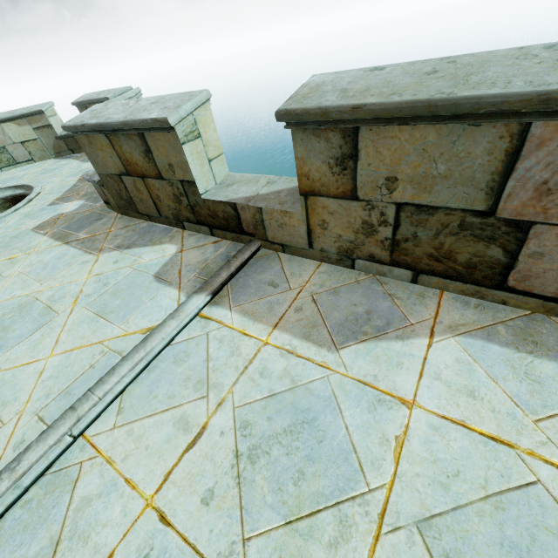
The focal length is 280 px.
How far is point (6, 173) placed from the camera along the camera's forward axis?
929cm

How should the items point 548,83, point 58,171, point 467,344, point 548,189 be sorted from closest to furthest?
point 548,83, point 548,189, point 467,344, point 58,171

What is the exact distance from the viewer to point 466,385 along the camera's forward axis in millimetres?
1799

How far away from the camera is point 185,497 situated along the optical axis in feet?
5.28

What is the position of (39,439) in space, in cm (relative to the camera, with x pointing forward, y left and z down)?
(192, 165, 111)

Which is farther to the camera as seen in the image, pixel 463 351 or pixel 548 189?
pixel 463 351

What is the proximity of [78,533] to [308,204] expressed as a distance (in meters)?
2.74

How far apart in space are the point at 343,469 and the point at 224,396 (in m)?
0.92

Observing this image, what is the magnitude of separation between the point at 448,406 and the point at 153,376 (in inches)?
84.4

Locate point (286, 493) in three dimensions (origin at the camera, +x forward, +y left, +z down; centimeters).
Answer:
(154, -4, 118)

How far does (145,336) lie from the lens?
2.49 m

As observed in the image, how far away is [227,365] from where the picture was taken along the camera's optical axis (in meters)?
2.22

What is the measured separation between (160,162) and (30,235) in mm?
3412

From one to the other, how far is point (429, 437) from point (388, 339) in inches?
27.3

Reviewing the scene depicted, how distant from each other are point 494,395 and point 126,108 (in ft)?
15.3

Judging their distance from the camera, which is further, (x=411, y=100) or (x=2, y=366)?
(x=2, y=366)

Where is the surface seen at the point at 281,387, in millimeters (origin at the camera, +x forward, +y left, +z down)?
(2006, -16, 780)

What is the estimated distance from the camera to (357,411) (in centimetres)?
179

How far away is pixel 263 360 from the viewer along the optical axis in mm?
2199

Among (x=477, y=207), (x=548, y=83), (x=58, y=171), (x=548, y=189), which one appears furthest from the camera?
(x=58, y=171)

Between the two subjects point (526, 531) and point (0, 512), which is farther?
point (0, 512)

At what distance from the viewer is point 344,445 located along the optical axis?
1.66 m

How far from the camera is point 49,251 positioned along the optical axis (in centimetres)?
433
